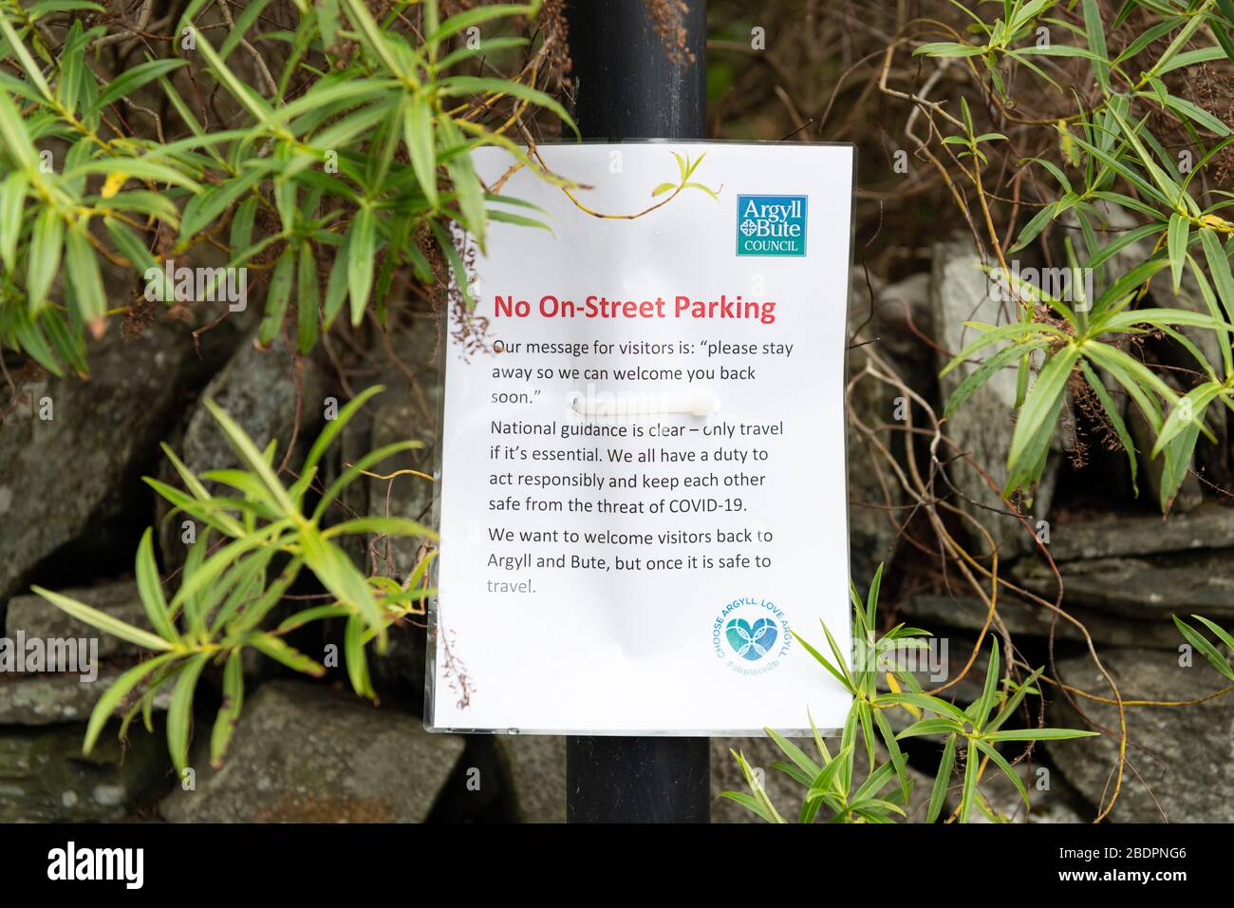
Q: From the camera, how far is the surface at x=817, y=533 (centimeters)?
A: 78.0
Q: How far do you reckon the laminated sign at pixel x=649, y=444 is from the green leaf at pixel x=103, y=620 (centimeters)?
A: 28.7
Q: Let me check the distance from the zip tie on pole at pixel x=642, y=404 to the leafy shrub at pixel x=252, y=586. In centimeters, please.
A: 22.7
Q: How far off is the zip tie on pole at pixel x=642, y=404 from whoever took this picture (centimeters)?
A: 77.3
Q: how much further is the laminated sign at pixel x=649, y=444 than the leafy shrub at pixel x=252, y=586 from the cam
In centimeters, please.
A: 10.4
